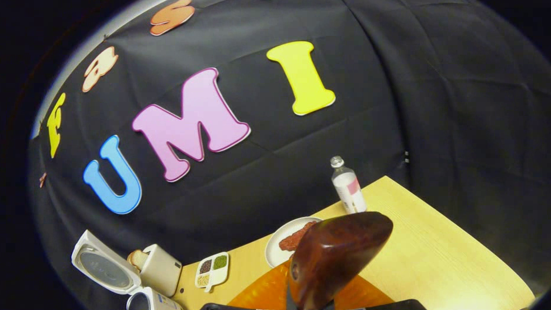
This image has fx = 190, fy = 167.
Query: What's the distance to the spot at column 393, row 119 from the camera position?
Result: 0.668 m
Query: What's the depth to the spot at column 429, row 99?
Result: 0.484 m
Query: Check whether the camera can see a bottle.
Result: Yes
